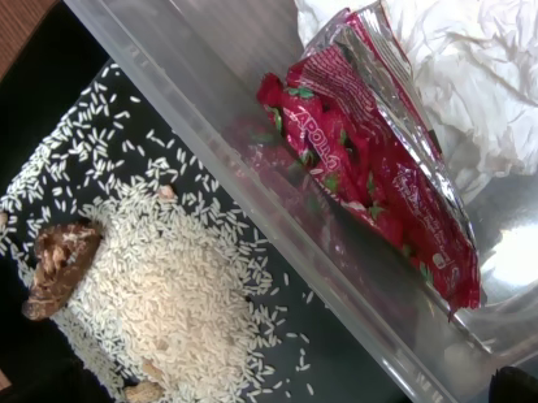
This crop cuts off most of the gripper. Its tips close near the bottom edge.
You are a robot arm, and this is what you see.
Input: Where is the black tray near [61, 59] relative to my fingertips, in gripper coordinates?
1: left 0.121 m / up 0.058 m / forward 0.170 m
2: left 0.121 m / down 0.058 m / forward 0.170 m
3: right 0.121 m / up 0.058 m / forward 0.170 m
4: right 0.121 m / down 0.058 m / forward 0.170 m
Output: 1
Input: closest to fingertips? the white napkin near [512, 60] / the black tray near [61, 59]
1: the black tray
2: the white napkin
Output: 2
